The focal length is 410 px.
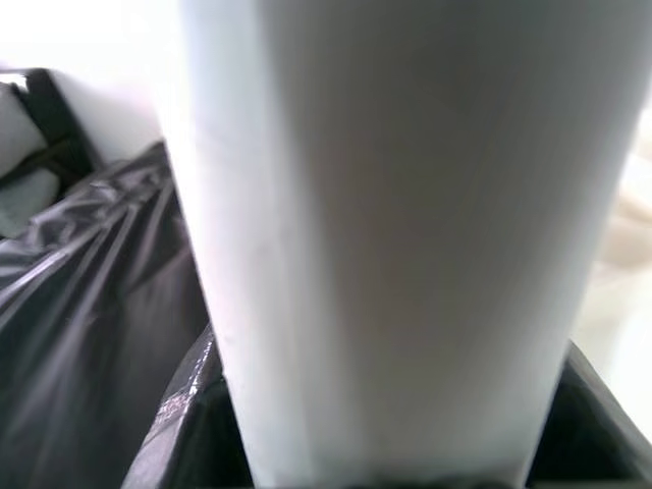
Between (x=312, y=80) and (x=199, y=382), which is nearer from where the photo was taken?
(x=312, y=80)

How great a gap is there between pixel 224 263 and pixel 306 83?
1.00 inches

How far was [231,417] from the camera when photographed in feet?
0.208

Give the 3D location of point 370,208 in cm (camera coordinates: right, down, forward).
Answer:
(0.5, -0.3, 4.4)

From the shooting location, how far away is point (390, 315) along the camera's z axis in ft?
0.162

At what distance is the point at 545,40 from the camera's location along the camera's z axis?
0.130ft

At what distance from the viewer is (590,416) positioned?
0.197ft

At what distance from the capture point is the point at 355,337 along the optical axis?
2.00 inches

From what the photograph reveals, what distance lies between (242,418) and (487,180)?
47mm

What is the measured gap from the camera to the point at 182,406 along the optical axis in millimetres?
61

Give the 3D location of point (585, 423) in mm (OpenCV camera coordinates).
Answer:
(38, 27, 60)

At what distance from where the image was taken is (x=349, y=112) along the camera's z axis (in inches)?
1.62

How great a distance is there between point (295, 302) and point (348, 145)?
20 mm

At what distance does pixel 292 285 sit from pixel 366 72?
0.025 m

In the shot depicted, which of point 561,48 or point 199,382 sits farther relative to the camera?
point 199,382

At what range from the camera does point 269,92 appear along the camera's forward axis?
0.042m

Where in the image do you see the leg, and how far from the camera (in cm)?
(397, 233), 4.5 cm

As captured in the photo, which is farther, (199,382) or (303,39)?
(199,382)
